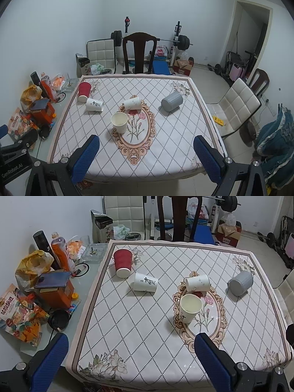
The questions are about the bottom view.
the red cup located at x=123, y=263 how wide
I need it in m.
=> 0.076
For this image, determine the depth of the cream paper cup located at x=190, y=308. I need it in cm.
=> 46.6
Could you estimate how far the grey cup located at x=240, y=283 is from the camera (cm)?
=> 50.4
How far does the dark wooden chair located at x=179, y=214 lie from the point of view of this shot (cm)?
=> 124.1
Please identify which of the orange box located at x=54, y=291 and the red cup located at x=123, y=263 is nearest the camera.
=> orange box
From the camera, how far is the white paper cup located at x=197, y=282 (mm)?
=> 552
